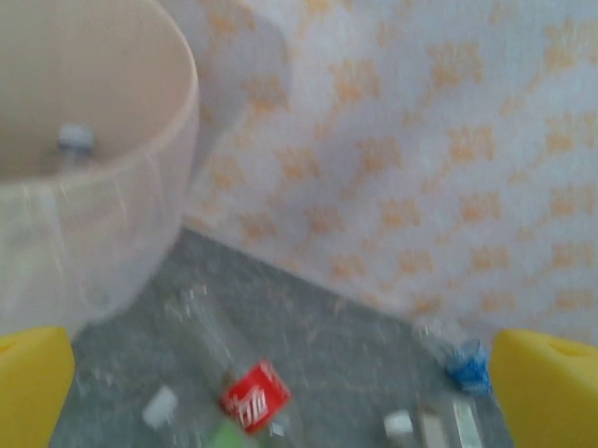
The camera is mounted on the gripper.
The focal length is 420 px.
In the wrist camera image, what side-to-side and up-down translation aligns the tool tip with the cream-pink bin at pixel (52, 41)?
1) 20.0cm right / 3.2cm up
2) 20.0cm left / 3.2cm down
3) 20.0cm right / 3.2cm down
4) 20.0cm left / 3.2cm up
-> 4
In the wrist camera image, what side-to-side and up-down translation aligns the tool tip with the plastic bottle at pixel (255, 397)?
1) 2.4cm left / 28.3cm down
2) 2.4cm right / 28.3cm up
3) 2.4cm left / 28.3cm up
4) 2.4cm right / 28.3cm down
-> 1
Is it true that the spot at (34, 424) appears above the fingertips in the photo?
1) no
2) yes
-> 1
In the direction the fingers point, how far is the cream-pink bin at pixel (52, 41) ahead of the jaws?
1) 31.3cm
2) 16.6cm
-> 1
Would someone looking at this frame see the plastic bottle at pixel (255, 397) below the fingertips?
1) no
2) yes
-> 2
